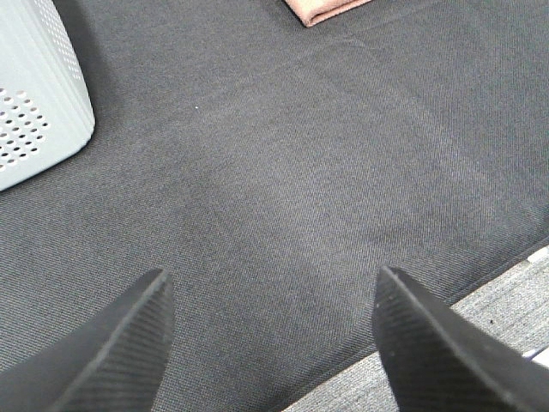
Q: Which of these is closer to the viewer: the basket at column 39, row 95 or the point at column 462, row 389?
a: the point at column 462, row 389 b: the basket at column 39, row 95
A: a
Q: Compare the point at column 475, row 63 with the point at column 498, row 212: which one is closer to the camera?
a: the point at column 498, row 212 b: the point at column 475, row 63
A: a
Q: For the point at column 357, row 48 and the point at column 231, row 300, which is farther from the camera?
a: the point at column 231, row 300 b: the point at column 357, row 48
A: b
